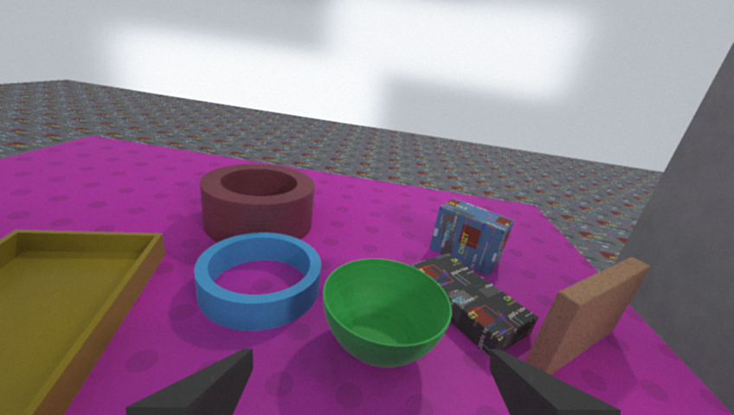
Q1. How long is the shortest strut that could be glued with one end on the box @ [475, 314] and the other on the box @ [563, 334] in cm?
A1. 1.5 centimetres

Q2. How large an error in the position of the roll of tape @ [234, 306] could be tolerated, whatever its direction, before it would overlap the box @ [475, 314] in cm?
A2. 7.8 centimetres

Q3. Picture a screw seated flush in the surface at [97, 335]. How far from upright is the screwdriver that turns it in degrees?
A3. 90°

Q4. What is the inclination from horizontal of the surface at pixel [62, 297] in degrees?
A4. 0°

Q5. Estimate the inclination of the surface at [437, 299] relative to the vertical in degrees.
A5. 12°

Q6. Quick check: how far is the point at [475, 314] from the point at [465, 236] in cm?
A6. 10.1 centimetres

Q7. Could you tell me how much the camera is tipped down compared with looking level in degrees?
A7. 25°

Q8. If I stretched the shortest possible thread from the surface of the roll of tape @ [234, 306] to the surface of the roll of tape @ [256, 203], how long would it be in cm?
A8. 0.8 centimetres

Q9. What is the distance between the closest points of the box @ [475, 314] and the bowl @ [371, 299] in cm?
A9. 2.9 centimetres

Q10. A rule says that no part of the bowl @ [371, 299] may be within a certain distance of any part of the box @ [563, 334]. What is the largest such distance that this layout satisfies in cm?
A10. 6.1 centimetres

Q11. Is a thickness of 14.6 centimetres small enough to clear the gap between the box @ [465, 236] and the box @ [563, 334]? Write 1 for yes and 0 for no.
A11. 0

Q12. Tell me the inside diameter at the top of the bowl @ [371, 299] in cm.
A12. 8.0 centimetres

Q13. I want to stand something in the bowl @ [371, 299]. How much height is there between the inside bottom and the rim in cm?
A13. 3.9 centimetres

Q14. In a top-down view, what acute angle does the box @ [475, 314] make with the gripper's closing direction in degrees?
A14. 56°

